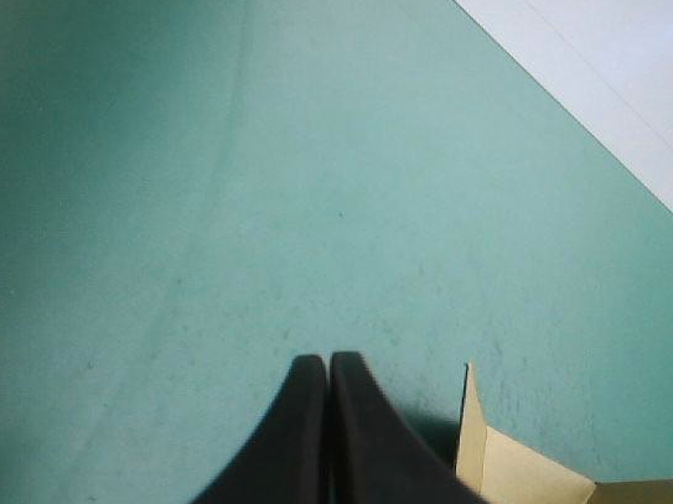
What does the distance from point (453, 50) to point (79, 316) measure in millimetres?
371

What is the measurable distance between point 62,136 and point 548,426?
35.0 cm

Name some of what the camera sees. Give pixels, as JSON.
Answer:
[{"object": "brown box", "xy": [518, 479]}]

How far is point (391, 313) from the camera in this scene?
0.370 m

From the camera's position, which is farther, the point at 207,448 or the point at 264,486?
the point at 207,448

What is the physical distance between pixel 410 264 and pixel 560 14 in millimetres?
295

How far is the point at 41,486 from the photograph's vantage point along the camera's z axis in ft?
0.769

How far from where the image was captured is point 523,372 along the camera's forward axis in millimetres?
427

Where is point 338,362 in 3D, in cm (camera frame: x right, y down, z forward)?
(0.0, 2.0, 11.3)

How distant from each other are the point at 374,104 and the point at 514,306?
0.175 metres

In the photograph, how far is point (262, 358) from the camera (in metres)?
0.308

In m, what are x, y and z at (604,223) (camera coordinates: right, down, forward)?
(0.239, -0.026, 0.559)

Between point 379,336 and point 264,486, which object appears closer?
point 264,486

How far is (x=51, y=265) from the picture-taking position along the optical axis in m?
0.261

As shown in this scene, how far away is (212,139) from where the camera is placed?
33.2 cm

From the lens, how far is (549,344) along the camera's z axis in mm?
454

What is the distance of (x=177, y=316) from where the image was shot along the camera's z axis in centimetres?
28.8

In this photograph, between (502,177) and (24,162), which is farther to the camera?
(502,177)
